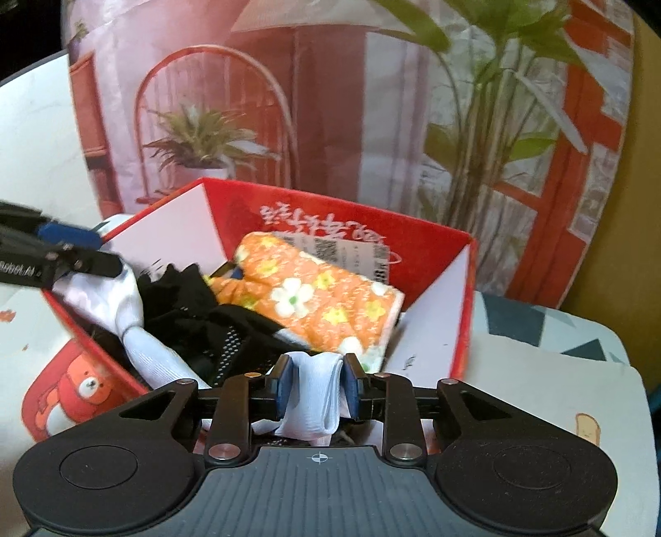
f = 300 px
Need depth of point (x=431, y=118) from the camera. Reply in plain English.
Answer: Looks like 348 mm.
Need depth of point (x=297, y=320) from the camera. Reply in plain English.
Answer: Looks like 255 mm.
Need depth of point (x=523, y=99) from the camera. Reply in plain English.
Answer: Looks like 270 mm.
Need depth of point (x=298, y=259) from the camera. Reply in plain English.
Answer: Looks like 280 mm.
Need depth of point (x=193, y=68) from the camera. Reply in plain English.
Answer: Looks like 416 mm.
